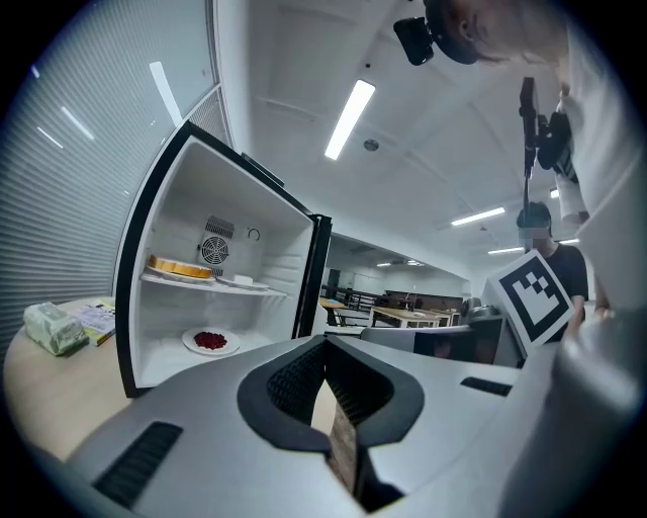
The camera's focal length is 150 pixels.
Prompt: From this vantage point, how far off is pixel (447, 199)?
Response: 316 centimetres

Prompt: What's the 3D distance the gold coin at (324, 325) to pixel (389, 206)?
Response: There isn't a gold coin in this view.

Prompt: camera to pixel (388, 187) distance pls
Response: 318 centimetres

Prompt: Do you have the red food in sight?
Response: yes

